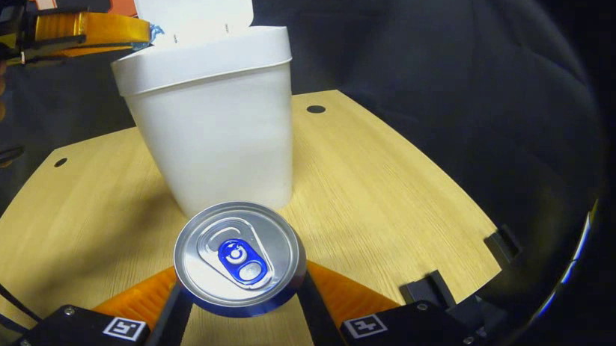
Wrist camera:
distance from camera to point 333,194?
379 millimetres
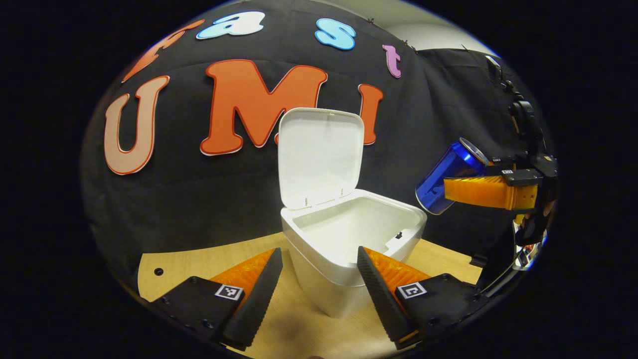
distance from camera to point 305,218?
251 millimetres
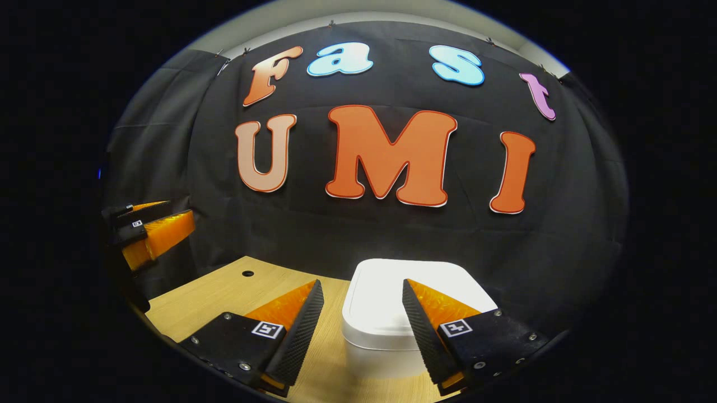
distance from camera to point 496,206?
425 millimetres
